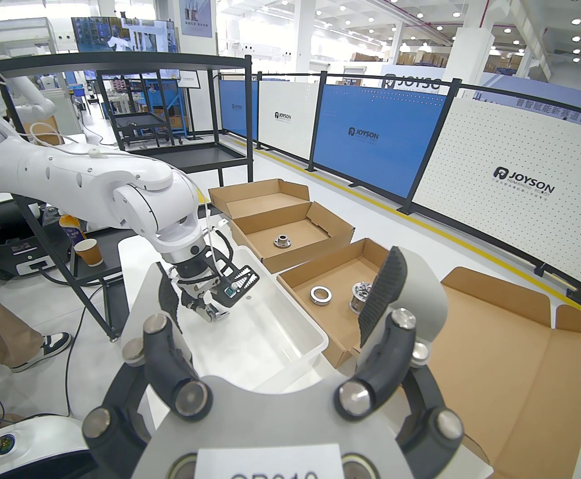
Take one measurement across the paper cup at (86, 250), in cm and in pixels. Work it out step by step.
Real size ≈ 10.9 cm
Edges: (83, 240), (93, 267)
Size in the image = √((93 - 83)² + (267 - 240)²) = 29 px
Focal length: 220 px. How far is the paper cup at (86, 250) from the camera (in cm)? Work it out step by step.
Depth = focal length × real size / size in the image = 220 × 10.9 / 29 = 82.7 cm
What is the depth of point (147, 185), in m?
0.286
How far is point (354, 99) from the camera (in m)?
1.973
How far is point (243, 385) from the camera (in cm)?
35.3
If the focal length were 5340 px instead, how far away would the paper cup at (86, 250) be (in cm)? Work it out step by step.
Depth = focal length × real size / size in the image = 5340 × 10.9 / 29 = 2007.1 cm
